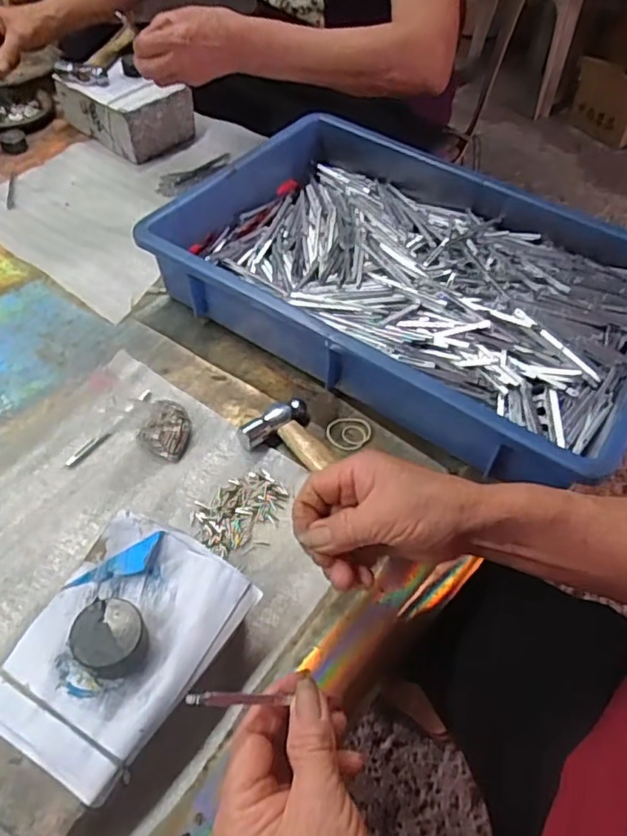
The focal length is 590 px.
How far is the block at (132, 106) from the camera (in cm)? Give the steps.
Edge pixels: (52, 76), (195, 130)
True size ≈ 19.5 cm
Size in pixels = sqrt((195 - 52)^2 + (130 - 76)^2) = 153 px
Distance from the camera = focal length * true size / size in pixels = 590 * 19.5 / 153 = 75.2 cm
